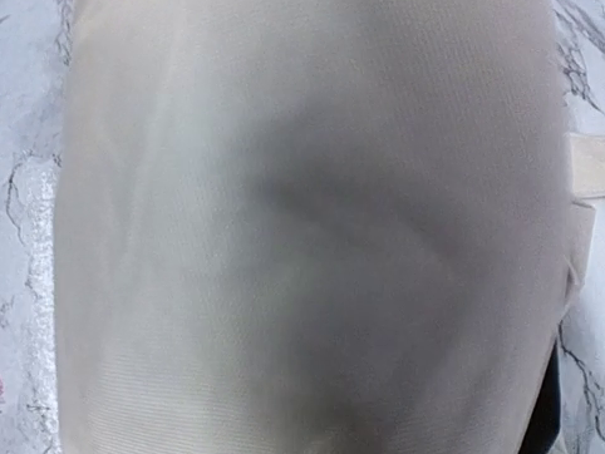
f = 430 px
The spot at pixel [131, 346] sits 123 mm from the camera.
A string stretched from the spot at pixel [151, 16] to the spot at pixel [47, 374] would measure 148 mm.
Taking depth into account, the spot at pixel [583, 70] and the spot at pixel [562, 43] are 19 mm apart.
